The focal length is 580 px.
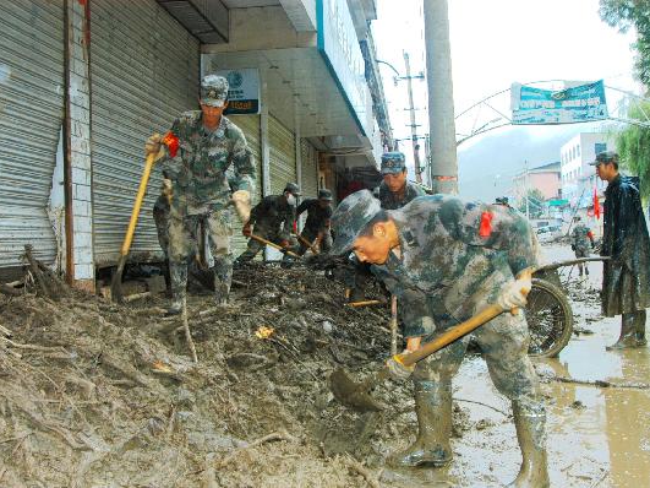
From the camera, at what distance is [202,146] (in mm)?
5156

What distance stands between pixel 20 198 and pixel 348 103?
7559 millimetres

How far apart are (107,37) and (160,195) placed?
1.79 m

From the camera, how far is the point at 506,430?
3522 millimetres

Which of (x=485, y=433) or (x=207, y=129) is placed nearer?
(x=485, y=433)

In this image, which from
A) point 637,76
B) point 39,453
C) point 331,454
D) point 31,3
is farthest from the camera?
point 637,76

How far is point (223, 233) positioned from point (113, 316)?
132 cm

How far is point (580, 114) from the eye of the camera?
70.0 ft

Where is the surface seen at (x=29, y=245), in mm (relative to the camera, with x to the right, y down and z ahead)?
(-2365, 15, 4678)

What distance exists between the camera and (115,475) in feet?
7.94

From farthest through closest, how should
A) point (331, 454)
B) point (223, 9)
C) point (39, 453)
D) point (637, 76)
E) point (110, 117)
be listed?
point (637, 76) > point (223, 9) > point (110, 117) > point (331, 454) > point (39, 453)

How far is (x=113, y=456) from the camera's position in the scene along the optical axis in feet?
8.28

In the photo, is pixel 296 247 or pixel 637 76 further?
pixel 637 76

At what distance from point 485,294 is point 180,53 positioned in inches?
266

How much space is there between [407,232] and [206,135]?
2944 mm

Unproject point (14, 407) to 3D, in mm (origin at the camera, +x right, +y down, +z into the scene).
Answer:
(-1381, 726, 2595)

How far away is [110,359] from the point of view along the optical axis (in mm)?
3321

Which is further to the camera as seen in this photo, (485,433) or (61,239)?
(61,239)

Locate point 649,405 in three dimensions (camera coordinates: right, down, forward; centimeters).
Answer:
(222, 110, 388)

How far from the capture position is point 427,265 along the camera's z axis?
9.17ft

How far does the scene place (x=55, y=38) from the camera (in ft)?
17.6

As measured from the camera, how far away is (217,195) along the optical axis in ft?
17.2

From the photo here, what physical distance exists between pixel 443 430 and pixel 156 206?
15.3ft
